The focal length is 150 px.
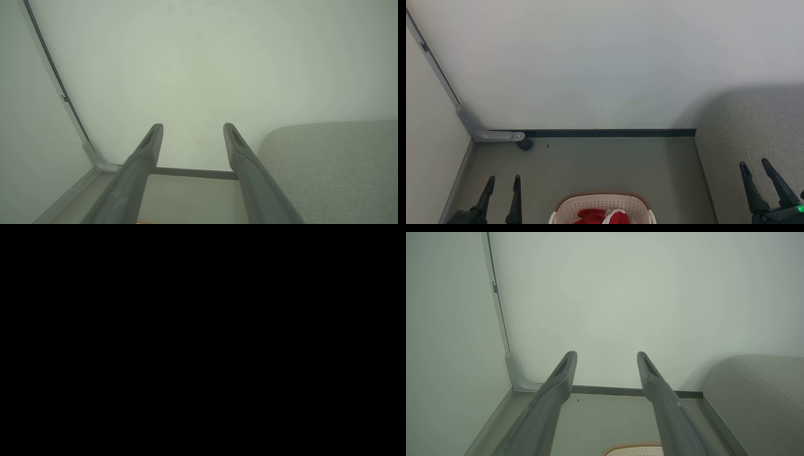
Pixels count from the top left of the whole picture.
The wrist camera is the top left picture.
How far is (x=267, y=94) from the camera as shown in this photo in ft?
1.726

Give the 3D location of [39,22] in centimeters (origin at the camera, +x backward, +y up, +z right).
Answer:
(-60.5, 43.7, -69.2)

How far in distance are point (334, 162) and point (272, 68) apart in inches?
12.51

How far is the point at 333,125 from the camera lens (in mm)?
426

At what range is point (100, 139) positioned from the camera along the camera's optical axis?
851 millimetres

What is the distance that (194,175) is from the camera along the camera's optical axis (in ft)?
2.606

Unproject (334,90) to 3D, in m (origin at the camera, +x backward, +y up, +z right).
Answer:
(-0.464, 0.102, 0.422)

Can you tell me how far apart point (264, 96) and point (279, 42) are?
0.555 feet

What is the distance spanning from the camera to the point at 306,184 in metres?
0.285

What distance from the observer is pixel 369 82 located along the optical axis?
42.4 centimetres

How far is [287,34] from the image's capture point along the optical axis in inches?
17.00

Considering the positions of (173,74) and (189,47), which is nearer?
(189,47)

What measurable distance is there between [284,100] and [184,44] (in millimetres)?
391

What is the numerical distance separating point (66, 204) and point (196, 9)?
1041 mm

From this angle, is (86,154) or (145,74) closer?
(145,74)

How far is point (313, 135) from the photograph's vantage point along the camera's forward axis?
1.285ft

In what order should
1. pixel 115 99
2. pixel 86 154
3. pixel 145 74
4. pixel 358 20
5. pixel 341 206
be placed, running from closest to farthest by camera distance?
pixel 341 206 → pixel 358 20 → pixel 145 74 → pixel 115 99 → pixel 86 154
